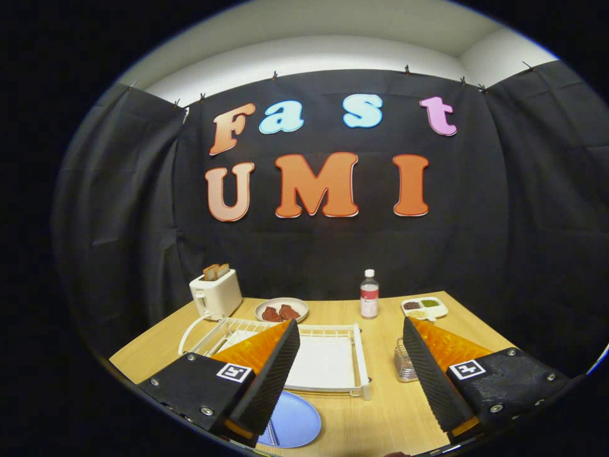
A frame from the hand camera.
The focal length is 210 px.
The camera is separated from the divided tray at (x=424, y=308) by 0.56 m.
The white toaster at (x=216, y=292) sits 0.60 m from the camera.
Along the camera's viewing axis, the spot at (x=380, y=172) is 0.76 m out.
